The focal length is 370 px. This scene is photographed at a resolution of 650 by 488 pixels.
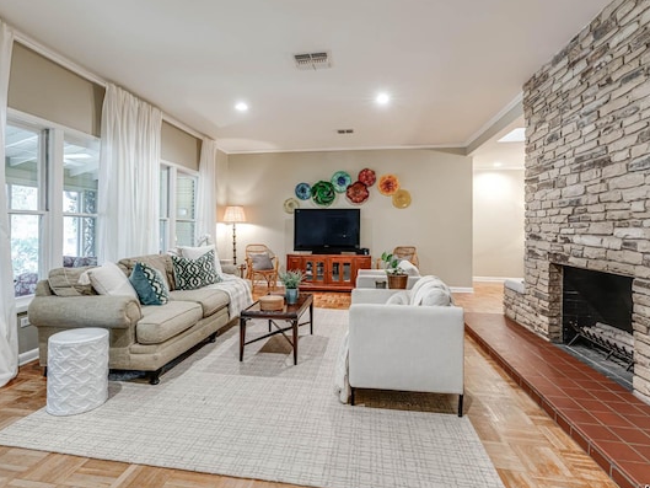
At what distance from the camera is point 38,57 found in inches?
119

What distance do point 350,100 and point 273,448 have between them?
3.72 m

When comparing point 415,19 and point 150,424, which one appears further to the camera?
point 415,19

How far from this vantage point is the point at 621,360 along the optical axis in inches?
121

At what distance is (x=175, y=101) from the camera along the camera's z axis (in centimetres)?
437

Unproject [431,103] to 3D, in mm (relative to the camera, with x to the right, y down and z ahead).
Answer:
(1278, -1694, 4541)

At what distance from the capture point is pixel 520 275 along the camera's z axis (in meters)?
7.78

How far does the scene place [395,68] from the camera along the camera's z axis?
3.51 metres

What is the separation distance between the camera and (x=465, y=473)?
1.77m

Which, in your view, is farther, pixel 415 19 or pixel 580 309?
pixel 580 309

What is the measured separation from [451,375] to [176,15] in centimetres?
307

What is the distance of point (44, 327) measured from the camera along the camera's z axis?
2.60 meters

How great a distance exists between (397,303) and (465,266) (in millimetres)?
4377

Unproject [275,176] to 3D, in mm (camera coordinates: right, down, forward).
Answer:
(-972, -1317, 7133)

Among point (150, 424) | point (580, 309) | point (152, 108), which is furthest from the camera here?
point (152, 108)

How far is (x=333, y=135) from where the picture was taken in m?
6.03

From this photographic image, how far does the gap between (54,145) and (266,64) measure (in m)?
2.09

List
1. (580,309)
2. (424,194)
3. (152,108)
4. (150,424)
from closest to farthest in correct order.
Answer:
(150,424) < (580,309) < (152,108) < (424,194)

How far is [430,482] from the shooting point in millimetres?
1704

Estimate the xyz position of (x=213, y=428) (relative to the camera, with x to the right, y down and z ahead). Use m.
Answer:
(-0.64, 1.05, 2.08)

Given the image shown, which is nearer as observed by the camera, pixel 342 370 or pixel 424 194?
pixel 342 370

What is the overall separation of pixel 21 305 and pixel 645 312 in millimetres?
4517

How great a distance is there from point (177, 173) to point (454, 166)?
15.5 ft
